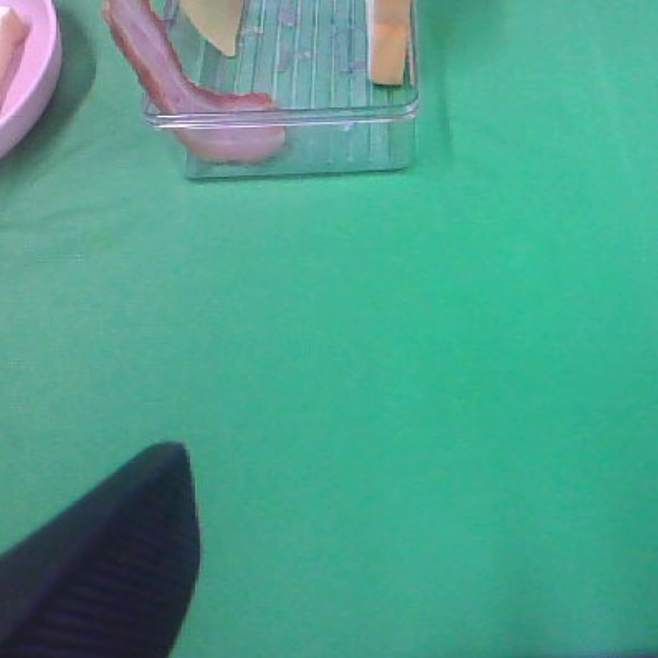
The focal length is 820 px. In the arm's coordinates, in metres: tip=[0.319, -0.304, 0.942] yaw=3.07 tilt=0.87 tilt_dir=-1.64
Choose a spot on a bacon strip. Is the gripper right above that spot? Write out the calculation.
Bacon strip: pixel (139, 32)
Where the gripper would land: (438, 637)
Offset right in the image ~ -0.139 m
Offset up in the image ~ 0.260 m
Image right, in the arm's axes = (cos(yaw), sin(yaw)) = (cos(3.07), sin(3.07)) = (-0.997, 0.072)
Image up, in the arm's axes = (-sin(yaw), cos(yaw)) = (-0.072, -0.997)
Move = offset right * image right + offset up * image up = -0.139 * (-0.997, 0.072) + 0.260 * (-0.072, -0.997) = (0.120, -0.269) m
Target = tip + move = (0.319, -0.304) + (0.120, -0.269) = (0.439, -0.573) m
Length of the move = sqrt(0.120**2 + (-0.269)**2) = 0.295 m
Lined up (within 0.02 m)? 0.295 >= 0.02, so no
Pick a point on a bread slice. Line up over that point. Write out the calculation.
Bread slice: pixel (389, 7)
Where the gripper would land: (438, 637)
Offset right in the image ~ -0.023 m
Offset up in the image ~ 0.295 m
Image right, in the arm's axes = (cos(yaw), sin(yaw)) = (cos(3.07), sin(3.07)) = (-0.997, 0.072)
Image up, in the arm's axes = (-sin(yaw), cos(yaw)) = (-0.072, -0.997)
Move = offset right * image right + offset up * image up = -0.023 * (-0.997, 0.072) + 0.295 * (-0.072, -0.997) = (0.002, -0.296) m
Target = tip + move = (0.319, -0.304) + (0.002, -0.296) = (0.321, -0.600) m
Length of the move = sqrt(0.002**2 + (-0.296)**2) = 0.296 m
Lined up to begin with (within 0.02 m)? 0.296 >= 0.02, so no
